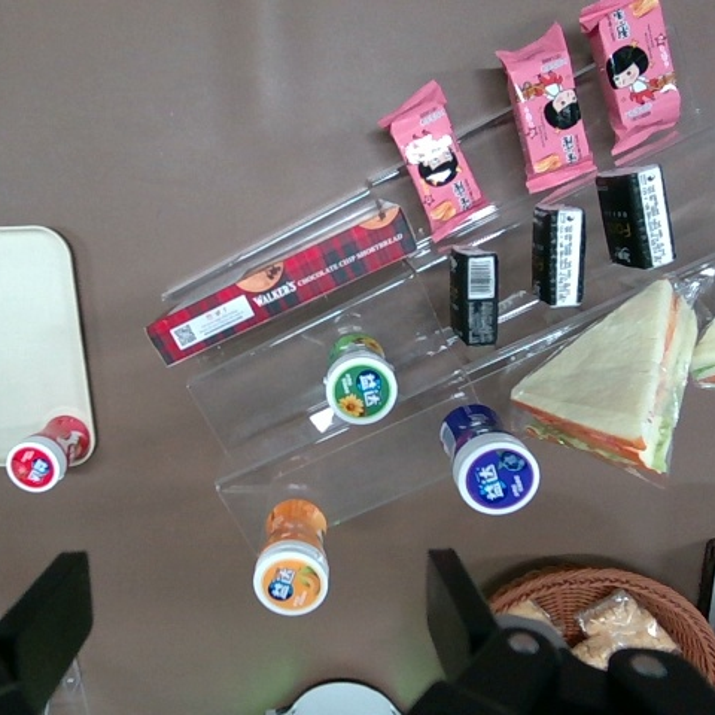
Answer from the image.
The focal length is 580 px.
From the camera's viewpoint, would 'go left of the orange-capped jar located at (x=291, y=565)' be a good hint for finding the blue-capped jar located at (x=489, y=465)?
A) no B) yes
A
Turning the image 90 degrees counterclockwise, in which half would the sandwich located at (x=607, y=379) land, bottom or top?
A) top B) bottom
A
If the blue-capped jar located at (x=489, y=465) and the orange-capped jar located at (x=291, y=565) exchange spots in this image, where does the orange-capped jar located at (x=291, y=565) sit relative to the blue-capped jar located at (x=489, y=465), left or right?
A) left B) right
B
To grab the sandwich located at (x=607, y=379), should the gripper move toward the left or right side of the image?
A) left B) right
B
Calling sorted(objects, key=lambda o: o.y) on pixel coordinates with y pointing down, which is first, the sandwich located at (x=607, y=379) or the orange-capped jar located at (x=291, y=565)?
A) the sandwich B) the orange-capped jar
A
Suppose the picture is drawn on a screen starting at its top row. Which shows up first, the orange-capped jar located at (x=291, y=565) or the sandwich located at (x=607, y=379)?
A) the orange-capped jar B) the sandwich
B
